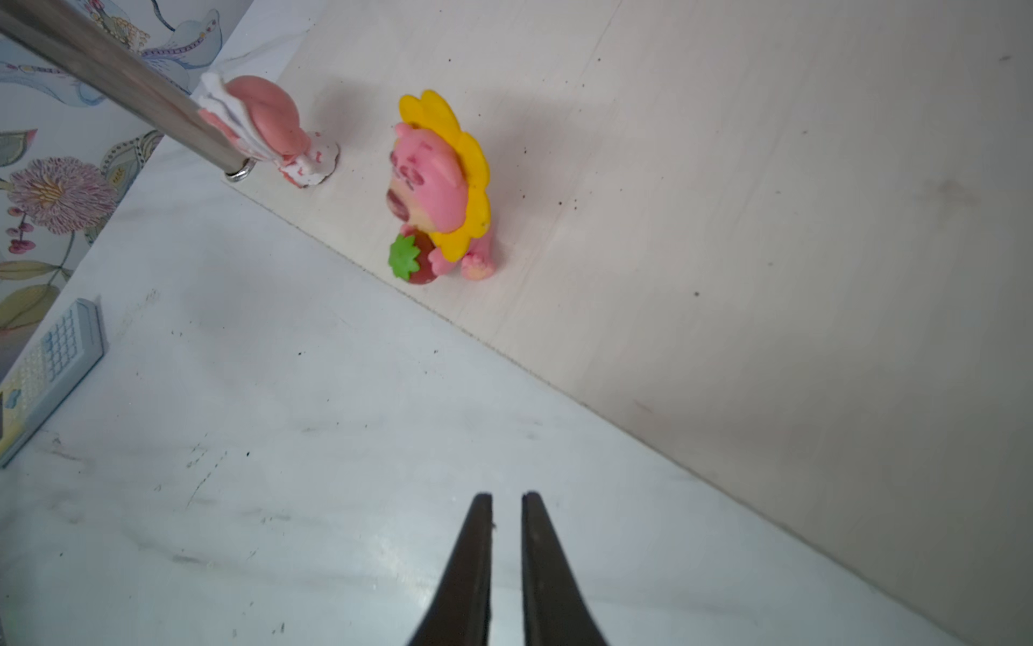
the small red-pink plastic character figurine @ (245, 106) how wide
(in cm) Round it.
~4 cm
